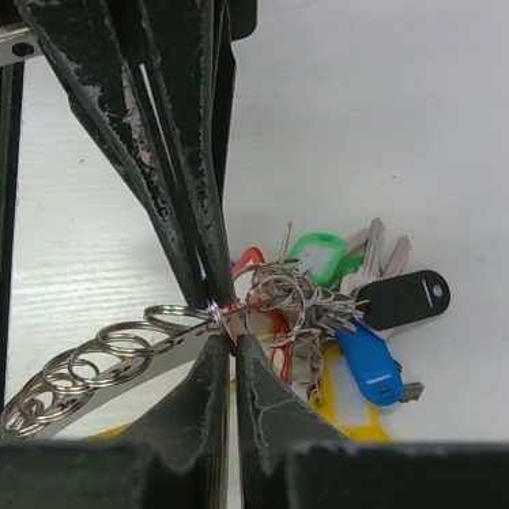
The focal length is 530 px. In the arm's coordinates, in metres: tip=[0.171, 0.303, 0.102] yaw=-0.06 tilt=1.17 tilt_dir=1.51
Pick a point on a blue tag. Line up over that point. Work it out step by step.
Blue tag: at (374, 370)
Spot straight below the gripper: (234, 380)
Gap right in the image ~ 0.059 m
Gap up in the image ~ 0.002 m
Image right, in the arm's axes = (cos(yaw), sin(yaw)) = (cos(-0.06), sin(-0.06)) = (0.998, -0.060)
Image up, in the arm's axes = (-sin(yaw), cos(yaw)) = (0.060, 0.998)
Move = gap right * image right + gap up * image up = 0.059 * (0.998, -0.060) + 0.002 * (0.060, 0.998) = (0.059, -0.002) m
Target = tip + move = (0.171, 0.303) + (0.059, -0.002) = (0.230, 0.301) m
Distance to move = sqrt(0.059**2 + (-0.002)**2) = 0.059 m
Already lined up (within 0.02 m)? 0.059 >= 0.02, so no
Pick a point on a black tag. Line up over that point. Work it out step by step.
Black tag: at (393, 302)
Spot straight below the gripper: (234, 380)
Gap right in the image ~ 0.071 m
Gap up in the image ~ 0.032 m
Image right, in the arm's axes = (cos(yaw), sin(yaw)) = (cos(-0.06), sin(-0.06)) = (0.998, -0.060)
Image up, in the arm's axes = (-sin(yaw), cos(yaw)) = (0.060, 0.998)
Move = gap right * image right + gap up * image up = 0.071 * (0.998, -0.060) + 0.032 * (0.060, 0.998) = (0.073, 0.028) m
Target = tip + move = (0.171, 0.303) + (0.073, 0.028) = (0.244, 0.331) m
Distance to move = sqrt(0.073**2 + 0.028**2) = 0.078 m
Already lined up (within 0.02 m)? 0.078 >= 0.02, so no
